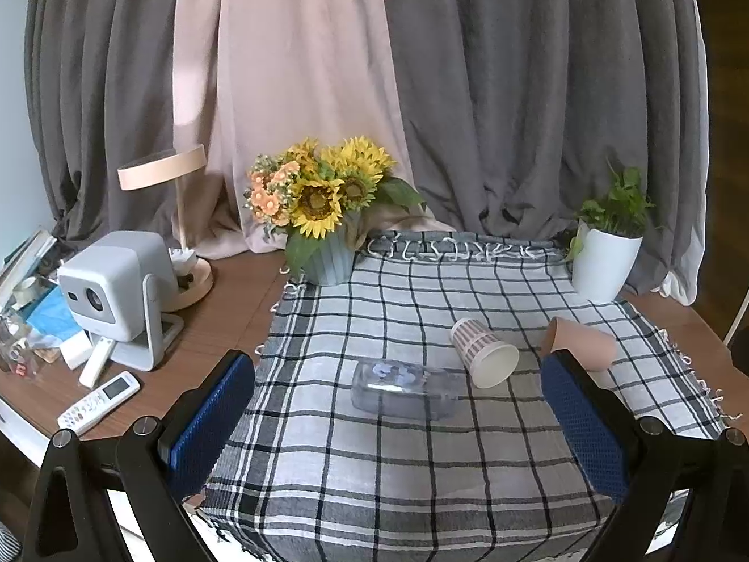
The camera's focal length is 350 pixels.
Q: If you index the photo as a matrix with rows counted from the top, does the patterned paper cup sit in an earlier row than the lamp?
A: no
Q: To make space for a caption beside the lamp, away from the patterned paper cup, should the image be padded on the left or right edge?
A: left
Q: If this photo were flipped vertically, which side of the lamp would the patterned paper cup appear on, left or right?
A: right
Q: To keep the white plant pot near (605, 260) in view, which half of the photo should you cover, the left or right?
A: left
